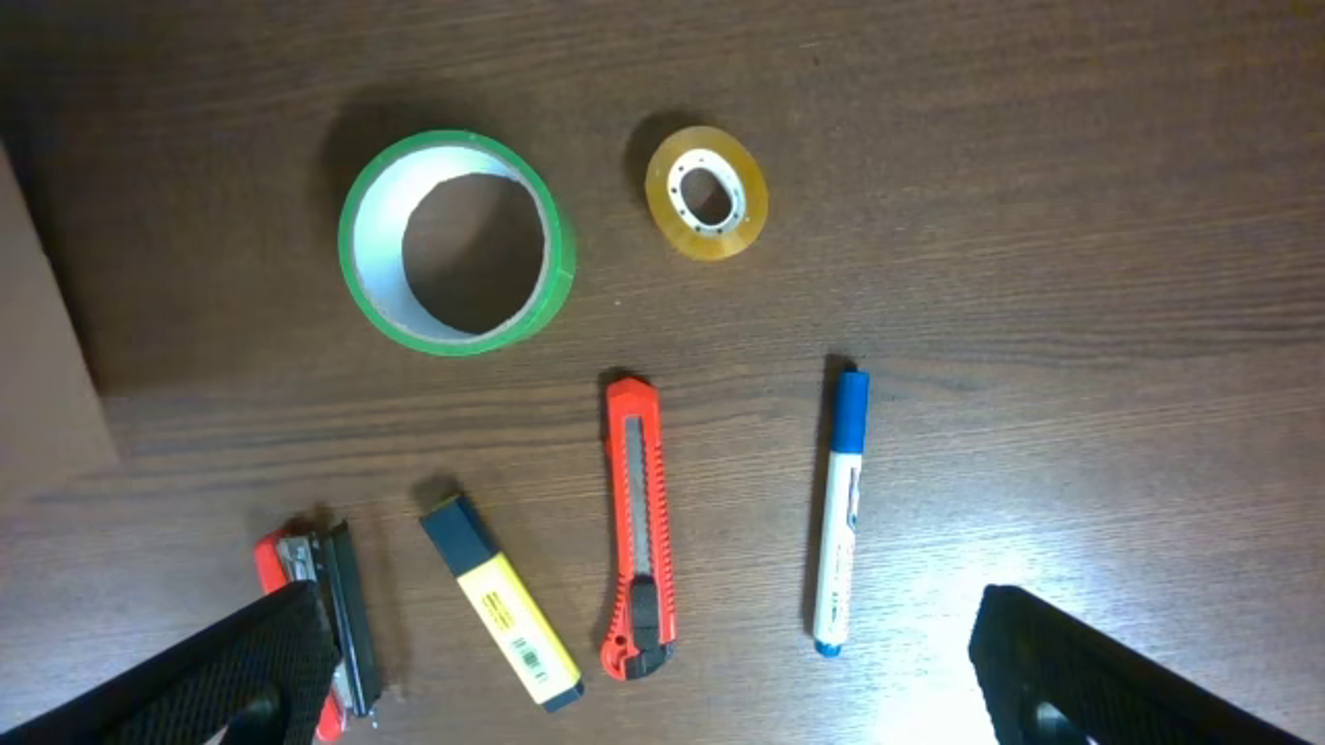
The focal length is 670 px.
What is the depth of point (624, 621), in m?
0.33
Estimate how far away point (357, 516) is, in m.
0.33
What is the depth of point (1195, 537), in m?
0.33
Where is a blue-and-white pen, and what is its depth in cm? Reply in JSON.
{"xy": [854, 383], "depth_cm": 31.1}
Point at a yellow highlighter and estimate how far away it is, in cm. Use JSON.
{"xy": [526, 640], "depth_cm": 32.1}
